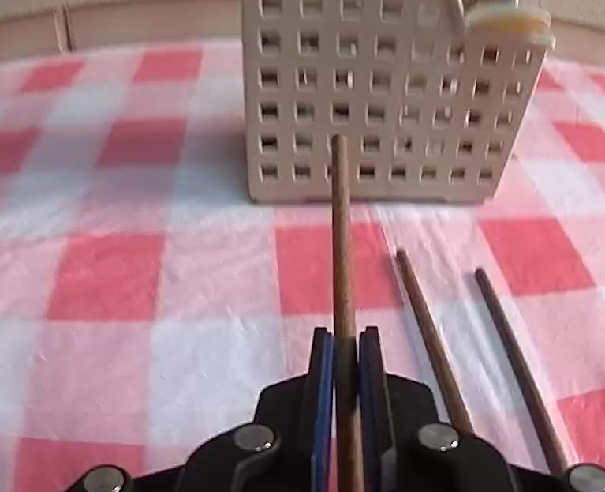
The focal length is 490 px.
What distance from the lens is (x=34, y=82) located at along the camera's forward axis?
0.37 m

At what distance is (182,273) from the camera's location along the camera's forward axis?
0.750 feet

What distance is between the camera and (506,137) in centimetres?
23.4

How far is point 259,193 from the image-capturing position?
25.8cm

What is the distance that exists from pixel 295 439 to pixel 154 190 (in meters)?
0.22

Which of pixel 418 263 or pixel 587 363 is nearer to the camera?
pixel 587 363

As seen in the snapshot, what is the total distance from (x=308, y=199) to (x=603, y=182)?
0.699 feet

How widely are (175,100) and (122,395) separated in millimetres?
233

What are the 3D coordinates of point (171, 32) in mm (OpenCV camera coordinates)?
(-124, -194, 409)

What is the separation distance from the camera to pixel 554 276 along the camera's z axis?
234mm

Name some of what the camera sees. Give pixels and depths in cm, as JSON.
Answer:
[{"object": "white basket", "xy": [381, 61], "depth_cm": 20.4}, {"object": "checked counter", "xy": [73, 258], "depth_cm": 23.2}]

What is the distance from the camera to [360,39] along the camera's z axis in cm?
19.6

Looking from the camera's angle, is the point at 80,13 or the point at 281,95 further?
the point at 80,13

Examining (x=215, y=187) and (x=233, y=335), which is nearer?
(x=233, y=335)

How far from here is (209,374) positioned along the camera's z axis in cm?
19.2

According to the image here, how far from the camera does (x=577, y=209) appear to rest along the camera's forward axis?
10.75 inches

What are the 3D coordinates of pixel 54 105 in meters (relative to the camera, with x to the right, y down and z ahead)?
(-0.200, -0.108, 0.340)

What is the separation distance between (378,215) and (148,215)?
12.5cm
